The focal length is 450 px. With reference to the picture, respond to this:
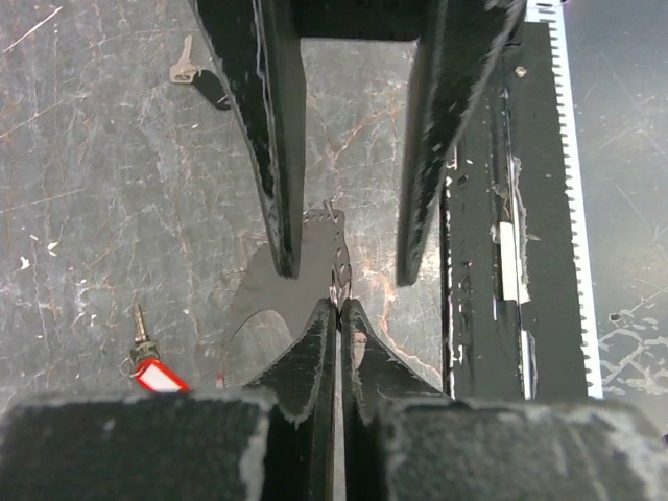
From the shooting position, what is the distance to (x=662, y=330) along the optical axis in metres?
0.376

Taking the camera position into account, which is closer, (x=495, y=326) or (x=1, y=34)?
(x=495, y=326)

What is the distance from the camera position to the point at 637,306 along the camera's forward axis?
14.98 inches

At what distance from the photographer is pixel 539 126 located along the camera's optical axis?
421 mm

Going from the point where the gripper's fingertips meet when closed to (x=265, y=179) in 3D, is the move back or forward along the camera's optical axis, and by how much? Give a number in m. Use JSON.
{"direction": "back", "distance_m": 0.037}

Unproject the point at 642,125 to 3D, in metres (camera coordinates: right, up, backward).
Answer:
(0.299, 0.121, -0.426)

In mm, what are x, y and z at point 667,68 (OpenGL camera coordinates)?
(337, 184, -443)

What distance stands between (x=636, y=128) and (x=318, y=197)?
31.4 centimetres

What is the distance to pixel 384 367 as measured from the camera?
0.090 metres

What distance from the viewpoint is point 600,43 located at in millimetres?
449

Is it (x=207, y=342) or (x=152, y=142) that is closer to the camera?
(x=207, y=342)

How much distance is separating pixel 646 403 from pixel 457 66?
1.275ft

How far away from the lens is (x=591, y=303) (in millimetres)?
380

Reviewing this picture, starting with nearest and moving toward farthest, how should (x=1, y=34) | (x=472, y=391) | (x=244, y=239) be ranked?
(x=472, y=391), (x=244, y=239), (x=1, y=34)

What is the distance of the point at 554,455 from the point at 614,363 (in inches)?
16.14

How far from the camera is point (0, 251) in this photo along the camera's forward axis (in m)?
0.379

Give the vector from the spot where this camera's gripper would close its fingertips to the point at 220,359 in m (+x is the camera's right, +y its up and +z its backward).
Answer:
(-0.092, -0.068, -0.213)

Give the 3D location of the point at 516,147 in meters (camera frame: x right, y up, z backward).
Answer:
(0.170, 0.096, -0.415)

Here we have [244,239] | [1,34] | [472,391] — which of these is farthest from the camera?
[1,34]

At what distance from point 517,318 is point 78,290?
1.198 ft

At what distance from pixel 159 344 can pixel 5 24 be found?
13.59 inches

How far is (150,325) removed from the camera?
0.368m

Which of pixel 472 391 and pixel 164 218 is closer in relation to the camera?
pixel 472 391

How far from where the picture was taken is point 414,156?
10.9 centimetres

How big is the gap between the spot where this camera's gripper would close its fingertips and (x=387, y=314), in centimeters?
23.3

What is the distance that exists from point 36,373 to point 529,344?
396 mm

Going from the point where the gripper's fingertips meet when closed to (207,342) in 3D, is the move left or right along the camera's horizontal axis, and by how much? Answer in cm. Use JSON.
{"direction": "left", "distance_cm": 10.4}
